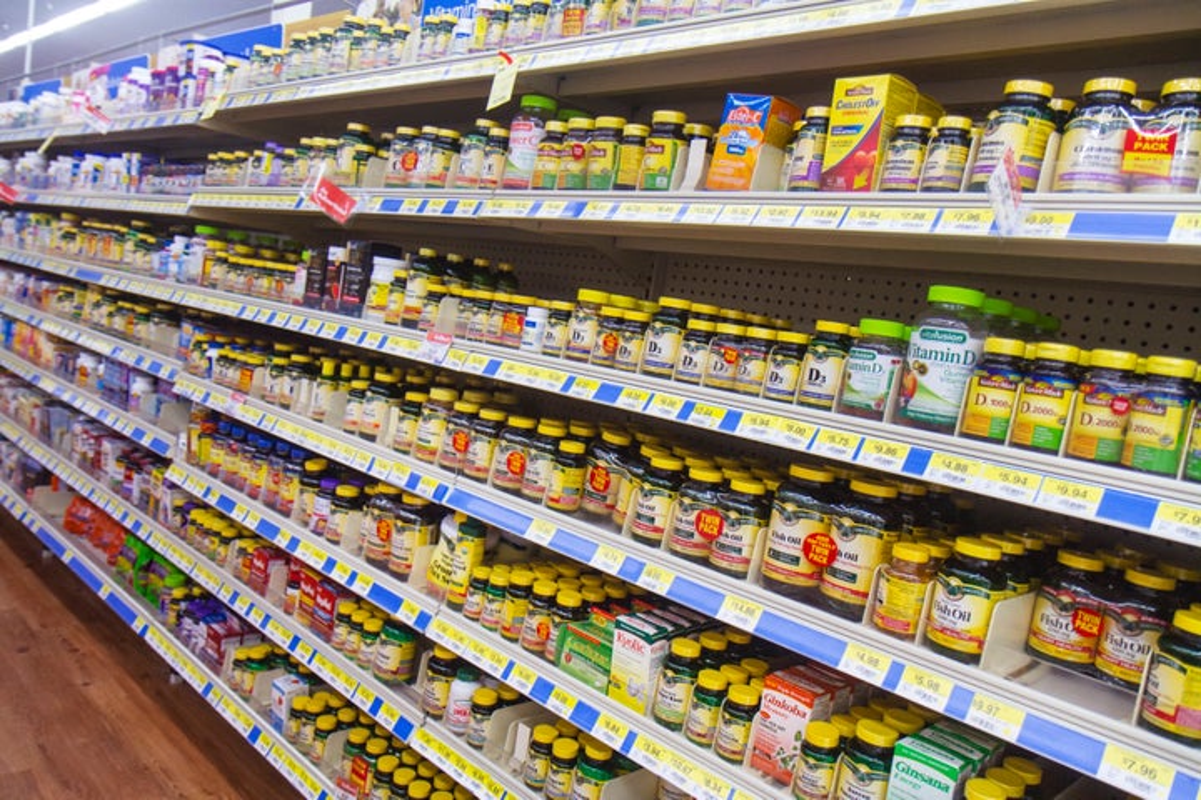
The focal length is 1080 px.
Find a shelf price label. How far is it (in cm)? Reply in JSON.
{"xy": [1070, 497], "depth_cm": 99.2}
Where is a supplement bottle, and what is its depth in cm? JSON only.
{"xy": [941, 359], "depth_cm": 111.0}
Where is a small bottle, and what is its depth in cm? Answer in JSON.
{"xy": [903, 590], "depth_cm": 112.2}
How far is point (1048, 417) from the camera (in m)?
1.036
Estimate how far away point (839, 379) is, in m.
1.201
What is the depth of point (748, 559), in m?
1.280
